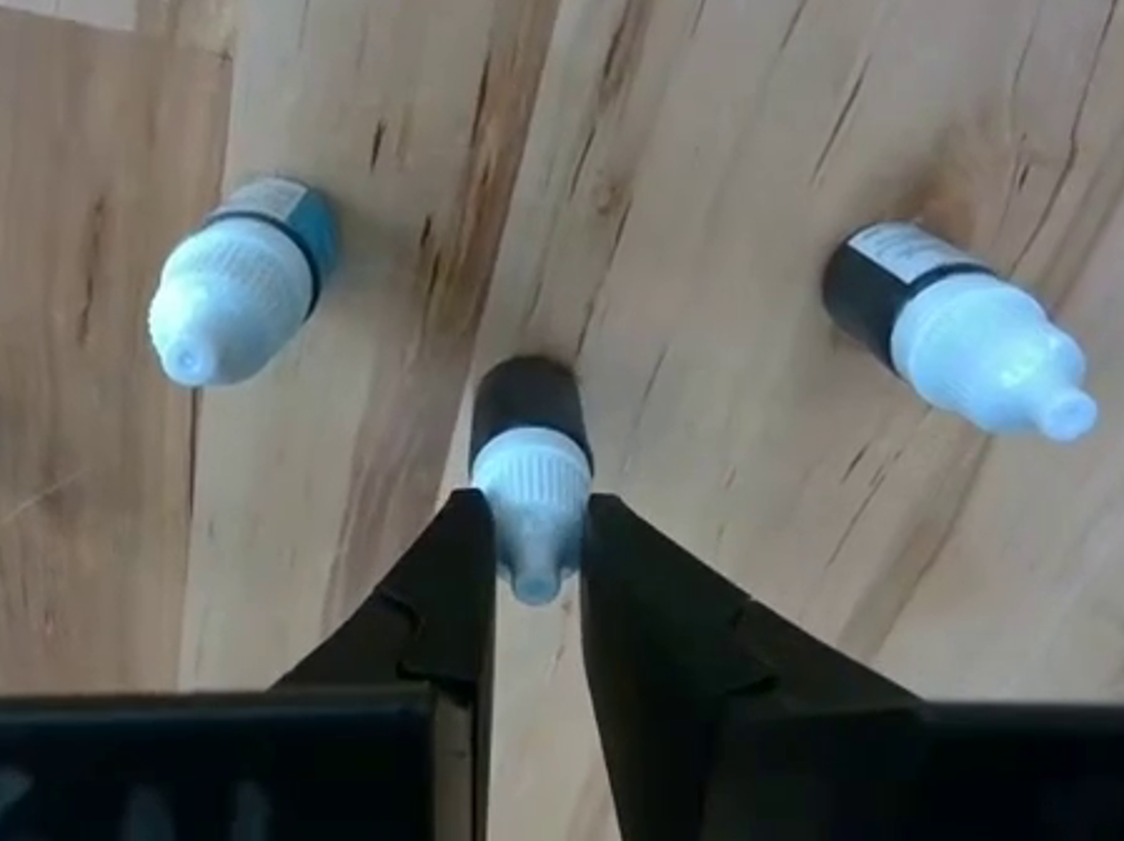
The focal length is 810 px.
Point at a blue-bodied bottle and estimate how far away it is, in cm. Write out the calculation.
Location: (249, 279)
Edge pixels: (190, 234), (296, 330)
Span in the image = sqrt((296 - 190)^2 + (330 - 234)^2) = 143 px
Real span: about 1.7 cm
Distance from the camera = focal length * real span / span in the image = 810 * 1.7 / 143 = 9.6 cm
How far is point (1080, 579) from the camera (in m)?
0.162
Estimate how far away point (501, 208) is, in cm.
12.7
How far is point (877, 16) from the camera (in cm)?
11.5
